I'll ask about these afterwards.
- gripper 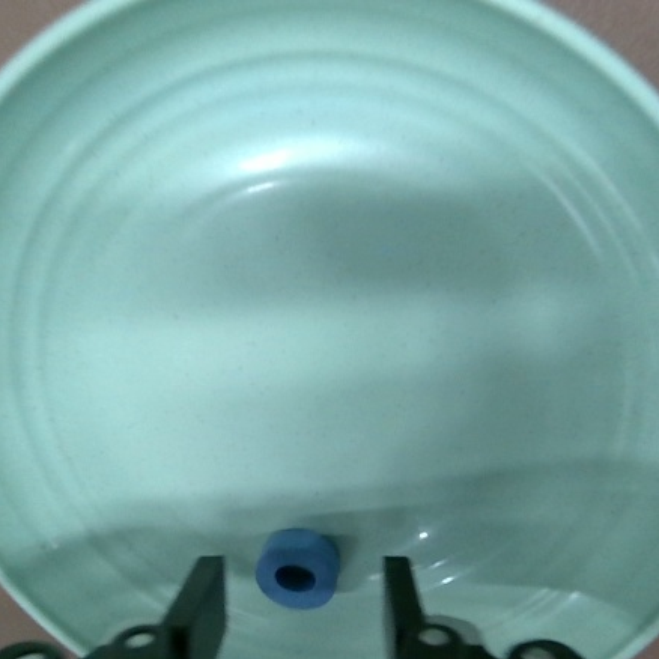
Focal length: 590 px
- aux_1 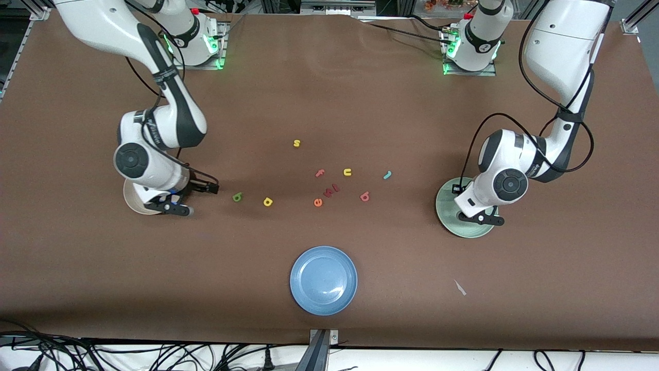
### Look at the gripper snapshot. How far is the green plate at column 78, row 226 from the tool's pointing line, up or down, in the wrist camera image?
Up: 9.8 cm

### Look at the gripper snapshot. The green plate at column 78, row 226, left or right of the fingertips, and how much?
Left: 5.2 cm

